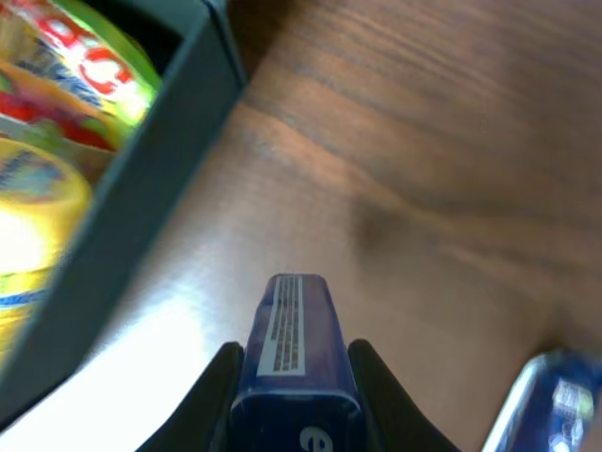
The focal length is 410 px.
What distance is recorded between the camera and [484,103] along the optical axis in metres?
0.212

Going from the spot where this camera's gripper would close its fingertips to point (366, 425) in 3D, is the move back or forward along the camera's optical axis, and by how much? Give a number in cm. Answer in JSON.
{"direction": "back", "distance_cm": 3.2}

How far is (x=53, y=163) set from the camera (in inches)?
5.89

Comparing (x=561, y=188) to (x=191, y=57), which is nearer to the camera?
(x=191, y=57)

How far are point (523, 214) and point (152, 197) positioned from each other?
18.5 cm

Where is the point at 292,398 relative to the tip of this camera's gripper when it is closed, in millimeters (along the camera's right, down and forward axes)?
(2, -6, -29)

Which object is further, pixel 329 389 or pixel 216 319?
pixel 216 319

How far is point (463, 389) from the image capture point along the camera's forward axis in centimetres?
21.8

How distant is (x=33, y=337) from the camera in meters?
0.138

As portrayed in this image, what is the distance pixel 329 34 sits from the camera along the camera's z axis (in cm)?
20.9

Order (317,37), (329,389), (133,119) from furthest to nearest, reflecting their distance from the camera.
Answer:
(317,37)
(133,119)
(329,389)

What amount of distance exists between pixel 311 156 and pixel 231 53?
0.067 meters

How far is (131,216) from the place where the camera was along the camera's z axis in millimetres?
163

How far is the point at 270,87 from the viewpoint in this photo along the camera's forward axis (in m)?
0.209

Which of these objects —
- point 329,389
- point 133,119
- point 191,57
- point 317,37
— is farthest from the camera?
point 317,37

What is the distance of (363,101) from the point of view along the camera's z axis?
8.30 inches

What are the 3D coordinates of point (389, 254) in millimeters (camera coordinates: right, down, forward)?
(46, 15, 214)

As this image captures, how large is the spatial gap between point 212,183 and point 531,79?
0.570 ft

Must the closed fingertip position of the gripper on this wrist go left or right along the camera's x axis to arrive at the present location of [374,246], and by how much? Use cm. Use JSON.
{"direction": "right", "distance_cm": 4.1}

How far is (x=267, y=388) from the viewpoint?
0.067m

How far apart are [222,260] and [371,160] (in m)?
0.094

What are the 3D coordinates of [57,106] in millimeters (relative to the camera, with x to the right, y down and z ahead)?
(-99, -49, 161)

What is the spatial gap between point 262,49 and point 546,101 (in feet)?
0.490

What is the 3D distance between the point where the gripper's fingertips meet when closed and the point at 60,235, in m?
0.094

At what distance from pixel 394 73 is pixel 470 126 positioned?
0.048m

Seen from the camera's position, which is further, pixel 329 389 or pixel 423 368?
pixel 423 368

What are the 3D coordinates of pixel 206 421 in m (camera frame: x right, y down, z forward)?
(-0.015, 0.031, 0.063)
